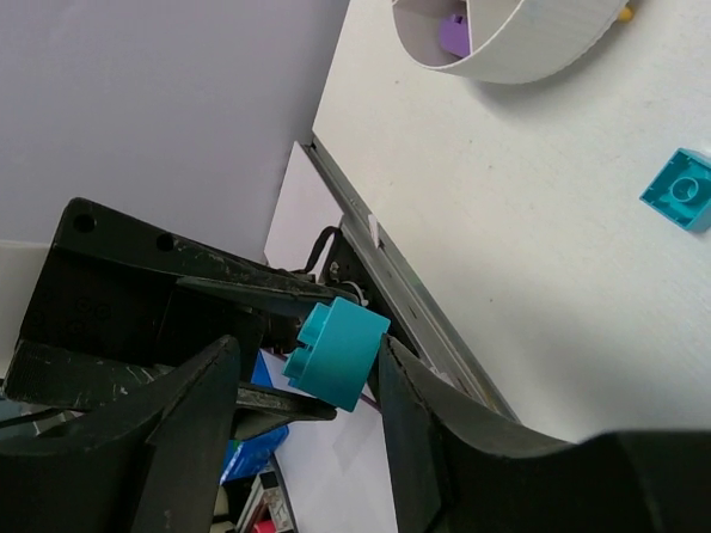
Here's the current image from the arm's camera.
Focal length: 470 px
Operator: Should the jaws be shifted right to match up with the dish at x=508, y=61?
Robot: Yes
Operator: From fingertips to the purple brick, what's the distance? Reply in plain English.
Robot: I'd put it at 0.294 m.
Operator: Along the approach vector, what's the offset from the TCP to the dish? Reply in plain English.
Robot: Around 0.210 m to go.
